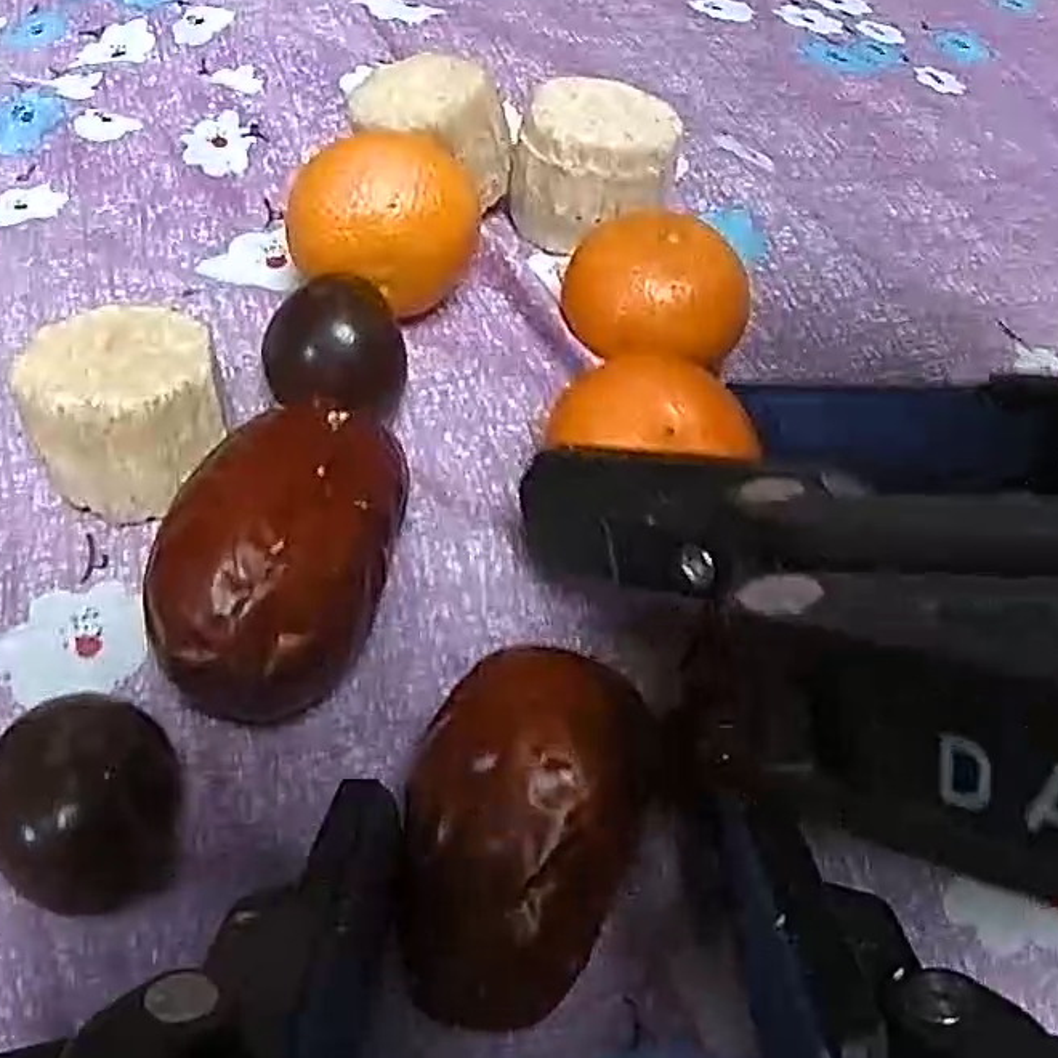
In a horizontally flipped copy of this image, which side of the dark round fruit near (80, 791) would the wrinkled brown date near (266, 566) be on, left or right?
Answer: left
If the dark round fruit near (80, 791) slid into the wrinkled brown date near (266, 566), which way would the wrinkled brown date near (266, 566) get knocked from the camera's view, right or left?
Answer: right
